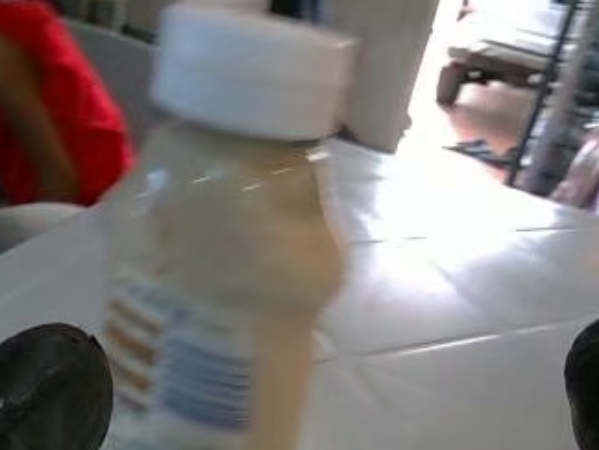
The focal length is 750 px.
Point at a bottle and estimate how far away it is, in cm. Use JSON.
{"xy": [228, 263], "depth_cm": 16.0}
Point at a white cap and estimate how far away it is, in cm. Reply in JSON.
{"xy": [235, 73], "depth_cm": 14.7}
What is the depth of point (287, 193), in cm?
16.0
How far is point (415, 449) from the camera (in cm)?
27.6
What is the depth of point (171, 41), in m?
0.15
